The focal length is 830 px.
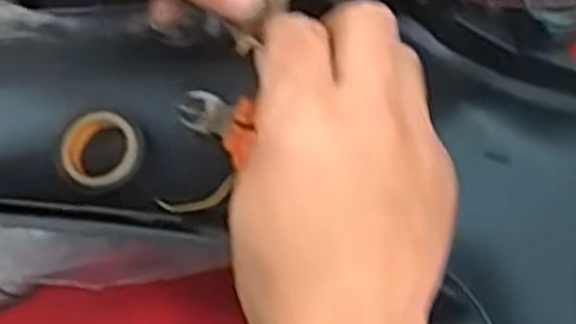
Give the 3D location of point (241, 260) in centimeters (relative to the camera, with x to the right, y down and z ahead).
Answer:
(-1.6, 3.4, 28.7)

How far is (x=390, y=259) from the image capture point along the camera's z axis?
0.922 feet

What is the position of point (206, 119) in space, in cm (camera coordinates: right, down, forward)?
(-4.9, -2.6, 50.7)

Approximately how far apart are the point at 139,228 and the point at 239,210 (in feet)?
0.612

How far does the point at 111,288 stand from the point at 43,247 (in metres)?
0.053

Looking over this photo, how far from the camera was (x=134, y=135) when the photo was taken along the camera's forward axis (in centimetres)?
51.9

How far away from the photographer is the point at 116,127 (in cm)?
53.0

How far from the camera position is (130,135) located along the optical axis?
1.706ft

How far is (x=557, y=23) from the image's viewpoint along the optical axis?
0.403 metres

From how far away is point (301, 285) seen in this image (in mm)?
279

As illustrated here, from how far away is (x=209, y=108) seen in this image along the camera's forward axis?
1.665ft

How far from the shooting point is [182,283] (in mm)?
534

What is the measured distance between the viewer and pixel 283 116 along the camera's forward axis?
0.284 meters

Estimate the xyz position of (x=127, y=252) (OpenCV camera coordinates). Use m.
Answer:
(-0.103, 0.058, 0.545)

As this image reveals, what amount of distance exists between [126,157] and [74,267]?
0.084 m

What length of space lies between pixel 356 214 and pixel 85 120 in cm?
29.2
